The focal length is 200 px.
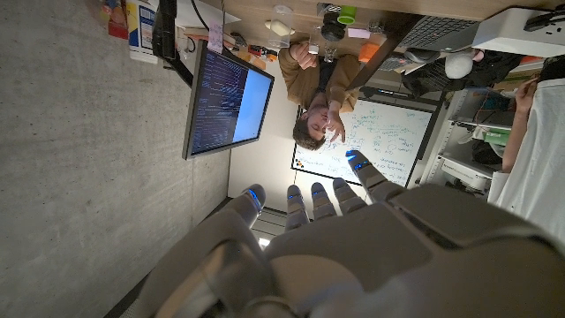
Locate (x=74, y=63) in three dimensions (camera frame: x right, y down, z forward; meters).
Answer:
(-0.889, -0.413, 0.834)

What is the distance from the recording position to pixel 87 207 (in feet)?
3.23

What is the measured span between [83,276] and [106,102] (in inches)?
32.83

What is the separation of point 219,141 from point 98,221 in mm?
812

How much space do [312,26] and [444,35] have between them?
1.356 feet

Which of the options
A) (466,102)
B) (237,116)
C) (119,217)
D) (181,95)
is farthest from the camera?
(466,102)

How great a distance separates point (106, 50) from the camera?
0.95 m

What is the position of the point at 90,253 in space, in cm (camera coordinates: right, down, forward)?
(-102.5, 41.5, 103.9)

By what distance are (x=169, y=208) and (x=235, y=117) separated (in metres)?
1.12

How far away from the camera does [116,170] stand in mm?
1102

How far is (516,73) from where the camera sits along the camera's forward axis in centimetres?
126.1

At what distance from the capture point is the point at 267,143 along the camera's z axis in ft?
8.39

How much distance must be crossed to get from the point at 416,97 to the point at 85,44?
7.371ft

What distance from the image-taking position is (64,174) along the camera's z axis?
0.86 meters

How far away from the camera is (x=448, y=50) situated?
0.68m

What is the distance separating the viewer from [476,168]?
1.58 meters

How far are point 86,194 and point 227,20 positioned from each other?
1.03 meters

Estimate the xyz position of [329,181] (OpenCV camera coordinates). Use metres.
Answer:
(0.557, 0.140, 2.353)

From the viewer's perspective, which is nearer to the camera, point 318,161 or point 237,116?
point 237,116

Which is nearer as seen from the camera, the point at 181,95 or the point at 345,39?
the point at 345,39

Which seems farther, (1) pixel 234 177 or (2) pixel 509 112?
(1) pixel 234 177

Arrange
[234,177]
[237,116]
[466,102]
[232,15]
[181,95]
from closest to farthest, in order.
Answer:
[232,15]
[237,116]
[181,95]
[466,102]
[234,177]

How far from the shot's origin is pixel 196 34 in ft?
3.63
